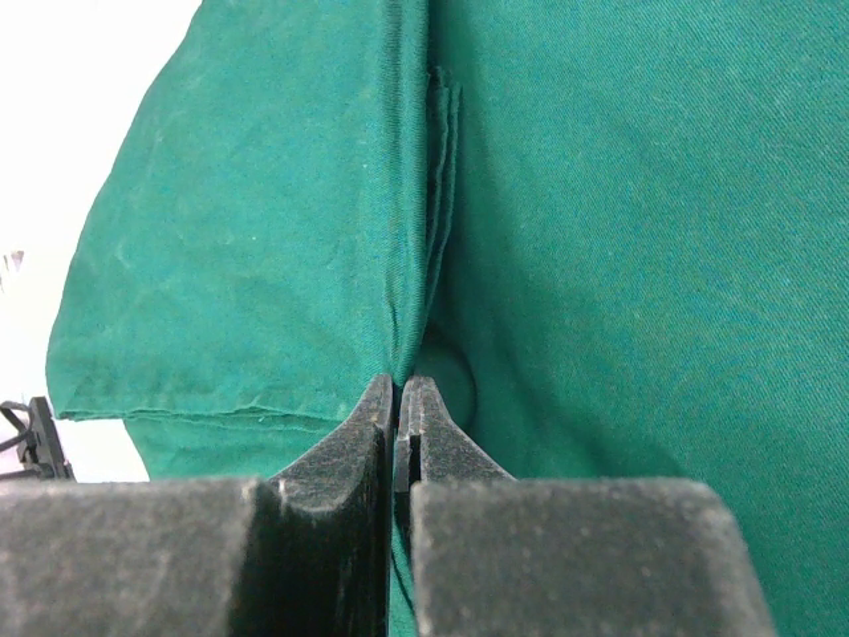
Relative to my fingers, the dark green cloth near <632, 175> is on my right.
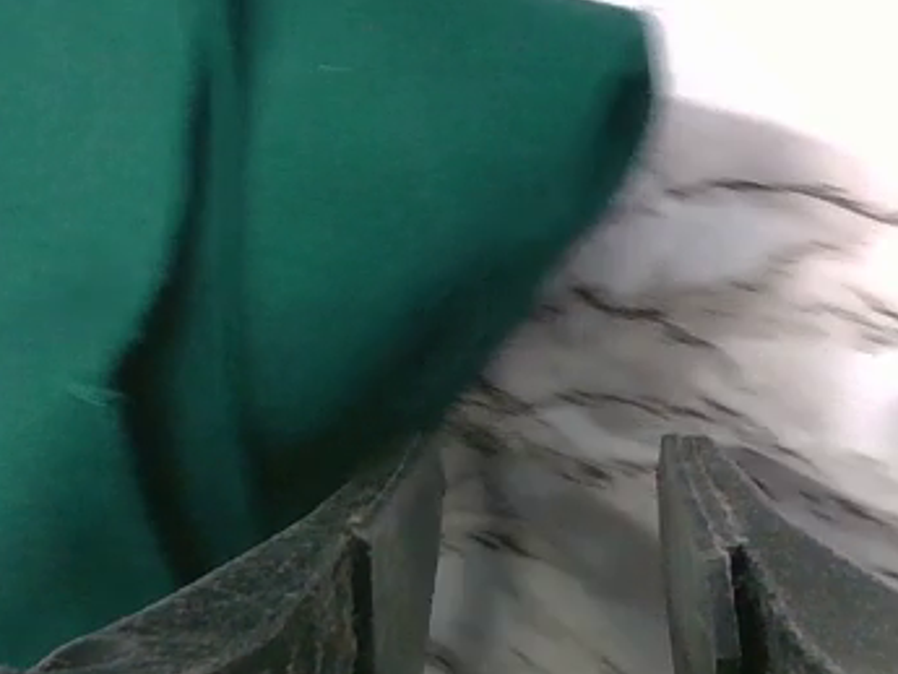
Relative to my fingers, the dark green cloth near <170, 178> is on my left.
